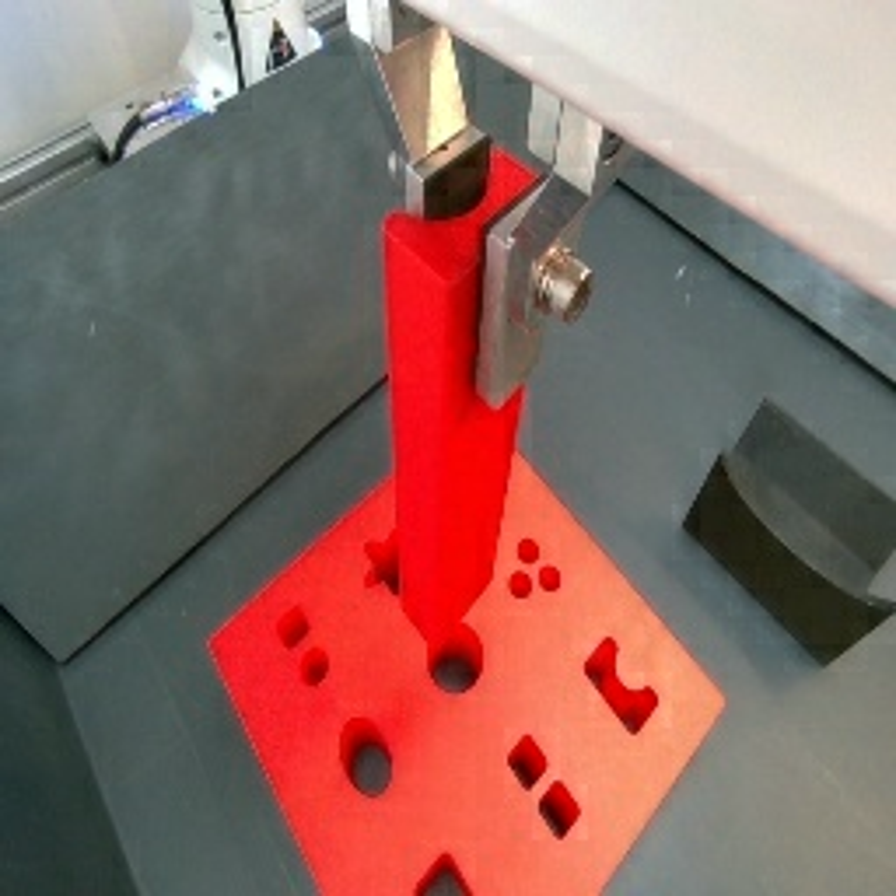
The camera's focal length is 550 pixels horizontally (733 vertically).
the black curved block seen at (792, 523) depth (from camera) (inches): 17
